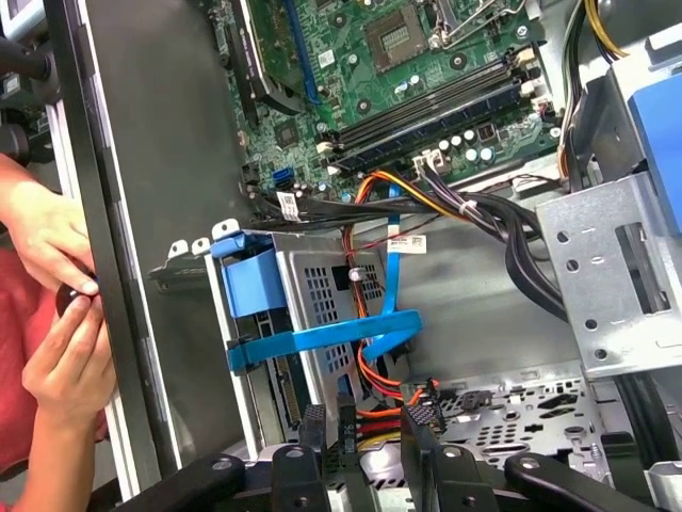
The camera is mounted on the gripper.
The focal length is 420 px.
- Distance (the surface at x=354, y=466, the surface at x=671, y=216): 0.142 m
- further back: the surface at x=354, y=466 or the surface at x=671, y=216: the surface at x=354, y=466
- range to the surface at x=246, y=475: 0.111 m
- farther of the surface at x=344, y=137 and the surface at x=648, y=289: the surface at x=344, y=137
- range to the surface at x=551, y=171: 0.281 m
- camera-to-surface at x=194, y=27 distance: 0.370 m
